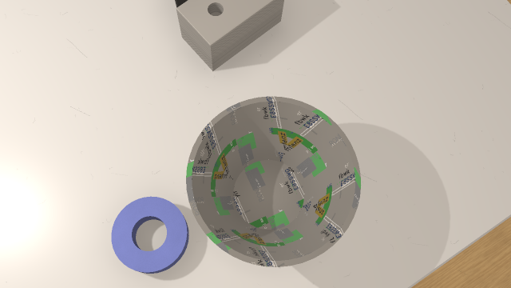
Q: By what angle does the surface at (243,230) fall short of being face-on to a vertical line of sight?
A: About 62 degrees
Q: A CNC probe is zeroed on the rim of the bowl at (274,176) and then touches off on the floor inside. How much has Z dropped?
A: About 67 millimetres
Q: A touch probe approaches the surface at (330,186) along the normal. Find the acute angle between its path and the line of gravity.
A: About 63 degrees
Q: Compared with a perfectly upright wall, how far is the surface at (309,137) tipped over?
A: About 27 degrees
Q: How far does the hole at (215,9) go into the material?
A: About 17 millimetres
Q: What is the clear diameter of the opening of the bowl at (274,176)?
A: About 139 millimetres
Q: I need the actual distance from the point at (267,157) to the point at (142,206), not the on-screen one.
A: About 129 millimetres
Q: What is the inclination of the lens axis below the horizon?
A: About 71 degrees
